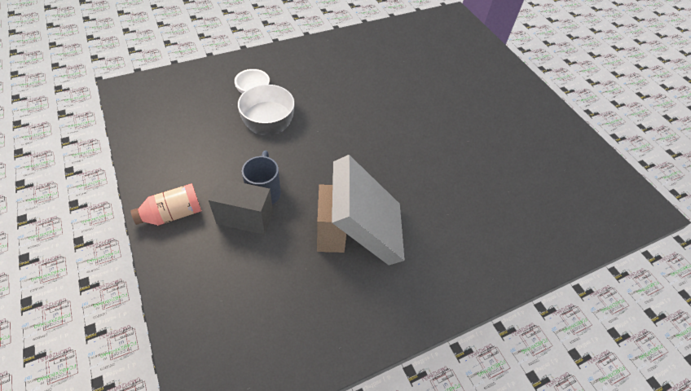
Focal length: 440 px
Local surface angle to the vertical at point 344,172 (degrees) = 52
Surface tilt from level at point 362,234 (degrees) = 90
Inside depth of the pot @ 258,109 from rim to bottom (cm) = 4
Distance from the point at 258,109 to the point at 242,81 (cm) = 11
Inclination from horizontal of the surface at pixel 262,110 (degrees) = 0
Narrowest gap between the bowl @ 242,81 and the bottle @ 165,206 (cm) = 30
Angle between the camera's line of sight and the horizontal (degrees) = 54
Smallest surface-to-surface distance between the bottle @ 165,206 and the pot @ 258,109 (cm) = 20
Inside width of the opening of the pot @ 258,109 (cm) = 12
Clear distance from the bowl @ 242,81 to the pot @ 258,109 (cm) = 1
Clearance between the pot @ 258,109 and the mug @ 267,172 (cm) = 8
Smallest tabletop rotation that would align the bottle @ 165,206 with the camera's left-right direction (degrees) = 26
